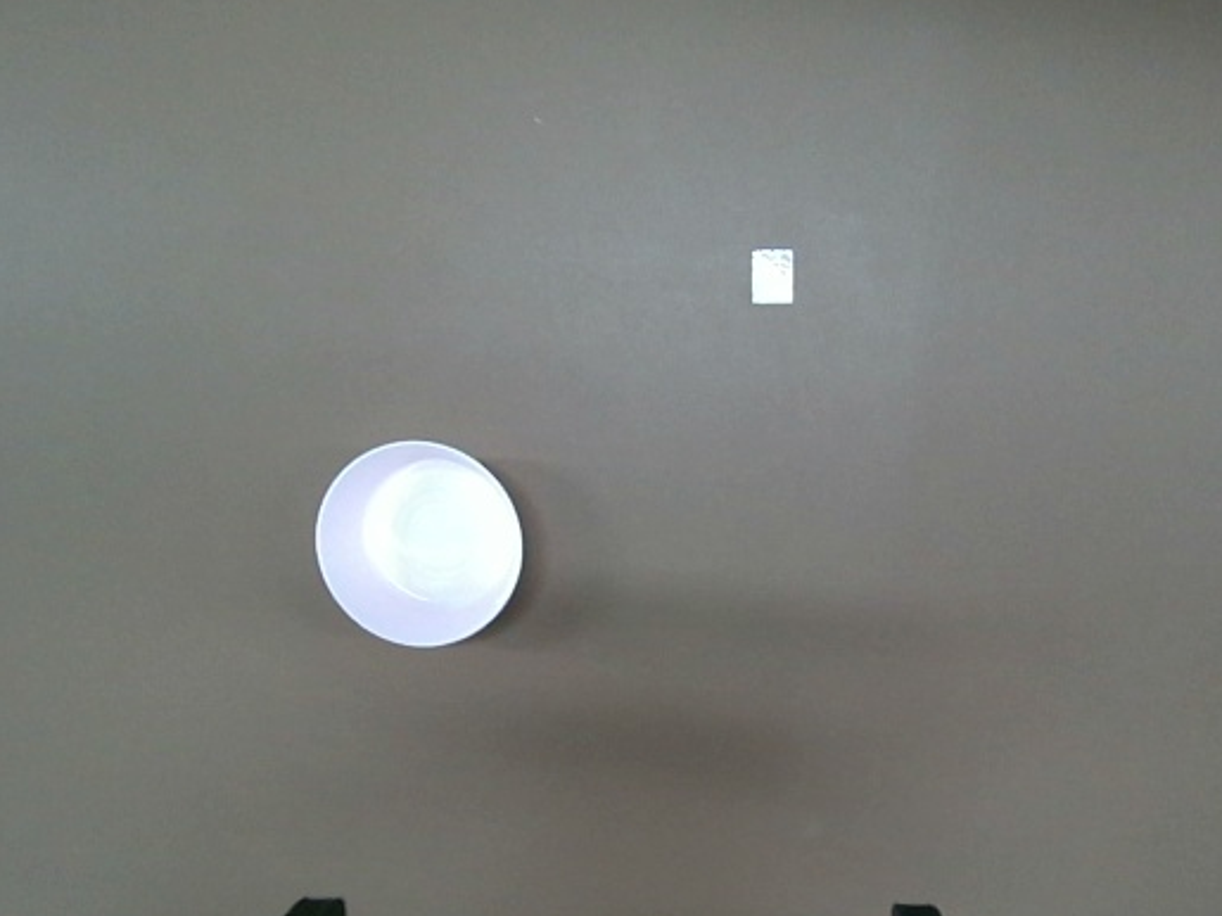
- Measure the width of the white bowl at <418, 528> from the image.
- around 12 cm
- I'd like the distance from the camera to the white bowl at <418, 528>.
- around 57 cm
